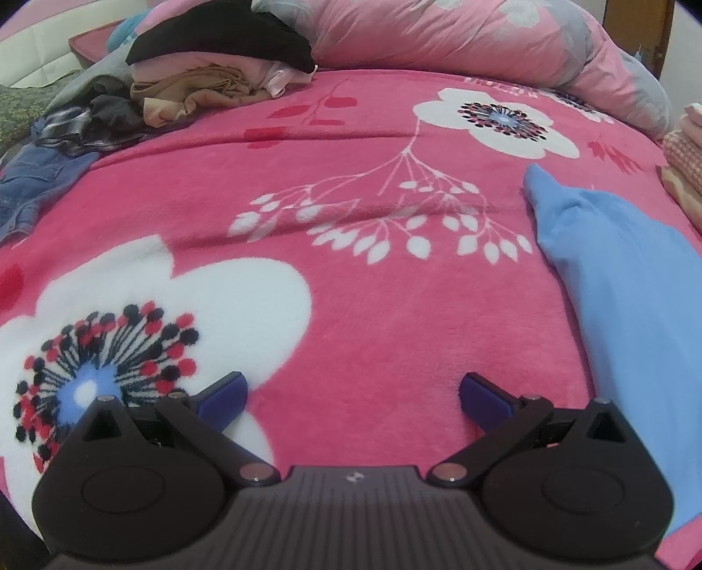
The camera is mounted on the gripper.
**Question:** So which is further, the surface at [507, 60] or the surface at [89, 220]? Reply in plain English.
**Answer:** The farther one is the surface at [507, 60].

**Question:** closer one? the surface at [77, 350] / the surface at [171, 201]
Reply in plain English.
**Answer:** It looks like the surface at [77, 350] is nearer.

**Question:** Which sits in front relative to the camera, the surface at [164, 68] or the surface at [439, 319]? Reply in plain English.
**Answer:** The surface at [439, 319] is nearer.

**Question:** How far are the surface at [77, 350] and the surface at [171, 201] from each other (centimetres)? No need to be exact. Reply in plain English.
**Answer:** Straight line: 14 centimeters.

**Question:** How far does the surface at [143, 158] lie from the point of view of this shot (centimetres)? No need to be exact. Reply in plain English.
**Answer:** The surface at [143, 158] sits about 30 centimeters away.

